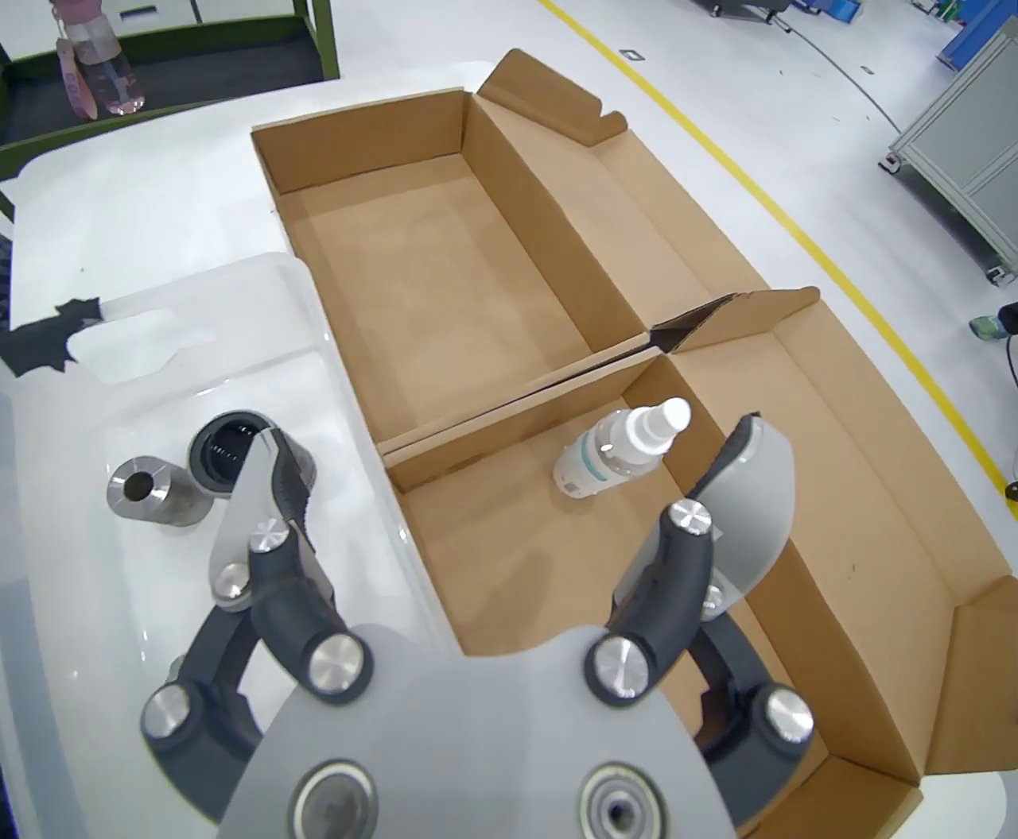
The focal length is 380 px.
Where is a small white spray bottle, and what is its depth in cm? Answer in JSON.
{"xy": [617, 452], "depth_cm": 20.5}
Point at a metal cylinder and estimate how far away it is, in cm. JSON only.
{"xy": [149, 495], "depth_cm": 21.8}
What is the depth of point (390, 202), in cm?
38.5
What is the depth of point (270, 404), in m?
0.298
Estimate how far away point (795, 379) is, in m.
0.357
